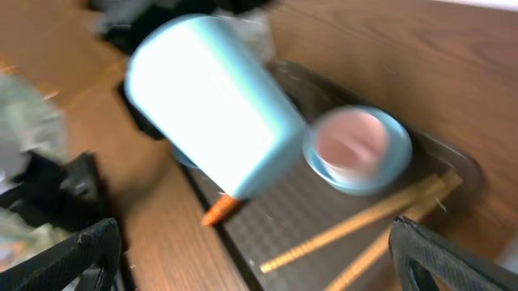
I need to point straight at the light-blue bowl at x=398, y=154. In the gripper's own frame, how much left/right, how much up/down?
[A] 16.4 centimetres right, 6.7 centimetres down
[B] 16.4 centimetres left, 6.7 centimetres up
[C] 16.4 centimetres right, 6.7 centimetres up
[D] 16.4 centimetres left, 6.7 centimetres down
A
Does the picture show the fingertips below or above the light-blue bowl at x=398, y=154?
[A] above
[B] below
B
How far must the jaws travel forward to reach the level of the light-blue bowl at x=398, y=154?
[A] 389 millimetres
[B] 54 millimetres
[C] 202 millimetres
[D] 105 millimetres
C
